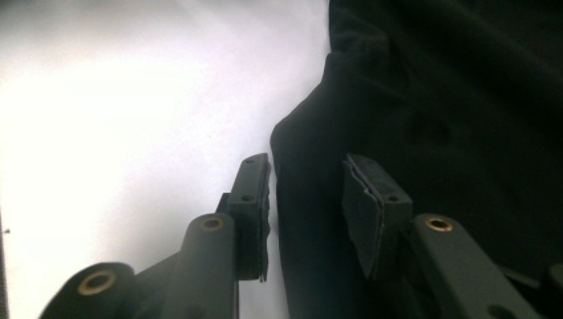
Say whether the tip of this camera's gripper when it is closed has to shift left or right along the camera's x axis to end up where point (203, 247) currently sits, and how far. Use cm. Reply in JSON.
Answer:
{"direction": "left", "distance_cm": 2.6}

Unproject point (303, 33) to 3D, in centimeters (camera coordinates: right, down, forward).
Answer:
(1.4, -7.8, 17.7)

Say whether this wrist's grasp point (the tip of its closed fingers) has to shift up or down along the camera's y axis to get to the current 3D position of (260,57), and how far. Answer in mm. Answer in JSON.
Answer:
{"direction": "up", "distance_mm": 68}

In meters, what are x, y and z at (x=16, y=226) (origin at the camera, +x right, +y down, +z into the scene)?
(-0.115, 0.029, 0.125)

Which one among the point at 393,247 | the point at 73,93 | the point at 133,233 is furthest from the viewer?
the point at 73,93

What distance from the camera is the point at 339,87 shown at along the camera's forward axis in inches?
6.25

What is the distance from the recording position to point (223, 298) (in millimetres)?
49

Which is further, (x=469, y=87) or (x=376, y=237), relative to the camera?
(x=469, y=87)

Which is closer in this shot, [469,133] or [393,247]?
[393,247]

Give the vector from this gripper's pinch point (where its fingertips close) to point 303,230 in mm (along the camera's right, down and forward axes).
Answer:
(1, 21, 7)

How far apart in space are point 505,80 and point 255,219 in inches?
6.84

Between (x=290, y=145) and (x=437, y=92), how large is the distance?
100 mm

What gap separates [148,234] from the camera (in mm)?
122

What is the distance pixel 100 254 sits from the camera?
11.9cm

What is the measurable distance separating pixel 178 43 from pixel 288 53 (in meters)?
0.068

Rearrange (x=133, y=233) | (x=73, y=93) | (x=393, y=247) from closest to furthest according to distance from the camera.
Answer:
(x=393, y=247)
(x=133, y=233)
(x=73, y=93)

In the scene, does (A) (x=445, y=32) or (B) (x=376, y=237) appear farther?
(A) (x=445, y=32)

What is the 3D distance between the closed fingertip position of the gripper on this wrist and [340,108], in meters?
0.058

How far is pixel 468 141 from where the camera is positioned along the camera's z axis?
160mm

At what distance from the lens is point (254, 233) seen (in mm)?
76

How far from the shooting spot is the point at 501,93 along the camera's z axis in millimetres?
165

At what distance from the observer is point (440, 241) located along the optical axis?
64 mm

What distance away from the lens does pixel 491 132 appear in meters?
0.161

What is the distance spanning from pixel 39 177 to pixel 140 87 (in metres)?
0.066

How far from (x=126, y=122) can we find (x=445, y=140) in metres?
0.172

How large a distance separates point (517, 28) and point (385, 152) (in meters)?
0.127

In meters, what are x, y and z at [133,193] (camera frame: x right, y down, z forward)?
(-0.067, 0.015, 0.131)
